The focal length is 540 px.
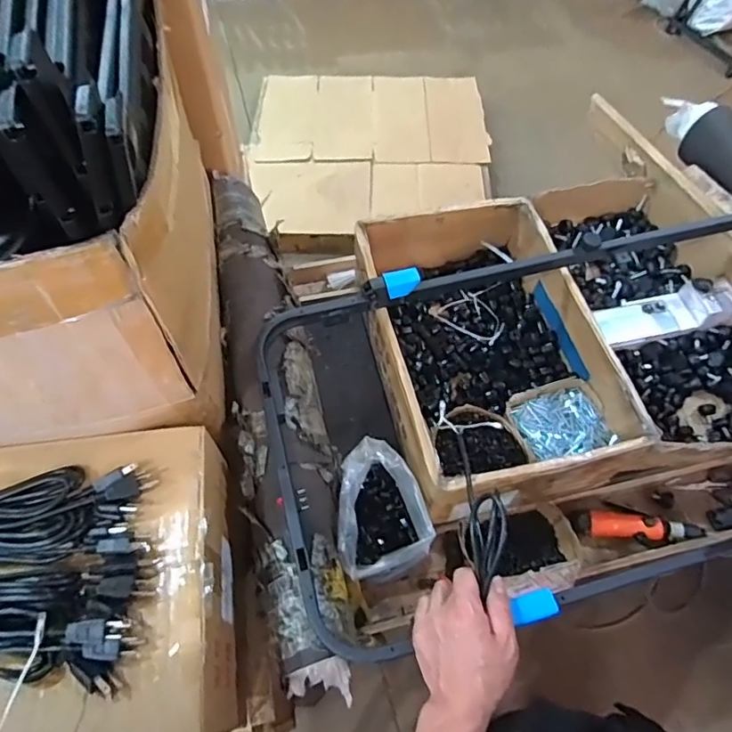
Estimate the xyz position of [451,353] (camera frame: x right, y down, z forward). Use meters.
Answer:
(0.163, -0.025, 1.017)

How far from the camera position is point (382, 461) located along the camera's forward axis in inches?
30.57

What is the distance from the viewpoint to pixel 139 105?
52.6cm

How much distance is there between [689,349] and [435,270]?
496 mm

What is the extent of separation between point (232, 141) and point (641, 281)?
3.006 feet

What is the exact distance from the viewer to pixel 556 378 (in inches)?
38.02

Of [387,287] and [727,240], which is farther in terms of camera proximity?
[727,240]

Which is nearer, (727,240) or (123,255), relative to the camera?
(123,255)

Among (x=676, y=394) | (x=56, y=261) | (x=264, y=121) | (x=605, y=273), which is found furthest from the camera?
(x=264, y=121)

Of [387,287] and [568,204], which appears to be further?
[568,204]

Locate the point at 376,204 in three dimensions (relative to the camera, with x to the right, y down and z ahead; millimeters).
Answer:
(38, -605, 2005)

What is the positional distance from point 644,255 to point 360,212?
1096mm

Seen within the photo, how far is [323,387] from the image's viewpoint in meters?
1.016

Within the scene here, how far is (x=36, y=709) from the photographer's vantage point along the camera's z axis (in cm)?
52.3

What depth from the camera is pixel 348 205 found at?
2007 mm

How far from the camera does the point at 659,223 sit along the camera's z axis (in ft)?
3.712

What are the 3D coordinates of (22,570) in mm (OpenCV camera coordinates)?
(-390, 232, 608)

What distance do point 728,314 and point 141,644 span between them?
3.480ft

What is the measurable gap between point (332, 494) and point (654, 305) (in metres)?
0.689

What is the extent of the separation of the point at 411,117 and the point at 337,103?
331 millimetres

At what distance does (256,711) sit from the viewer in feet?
2.430

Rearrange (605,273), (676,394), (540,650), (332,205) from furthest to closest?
(332,205) → (540,650) → (605,273) → (676,394)

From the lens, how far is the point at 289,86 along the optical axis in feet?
7.860
